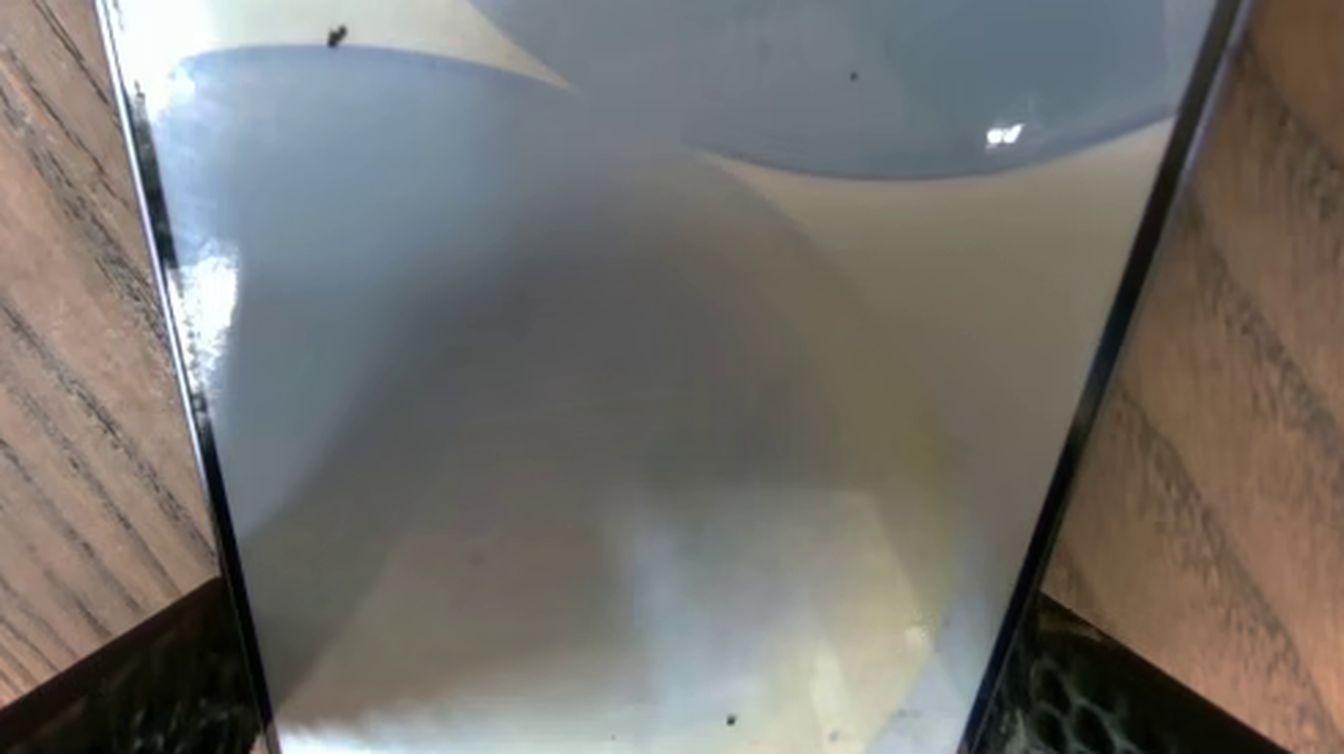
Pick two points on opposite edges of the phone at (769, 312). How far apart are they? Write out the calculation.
Physical span ≈ 7.6 cm
Edges: (171, 312), (1131, 312)
Span in pixels = 1131 - 171 = 960 px
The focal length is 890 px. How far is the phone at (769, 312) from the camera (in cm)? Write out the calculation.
Distance = focal length × physical span / span in pixels = 890 × 7.6 / 960 = 7.0 cm
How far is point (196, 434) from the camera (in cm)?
7.7
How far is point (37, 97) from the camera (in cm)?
7.1
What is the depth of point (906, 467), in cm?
7.6
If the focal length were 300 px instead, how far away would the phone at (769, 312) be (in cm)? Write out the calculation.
Distance = focal length × physical span / span in pixels = 300 × 7.6 / 960 = 2.4 cm
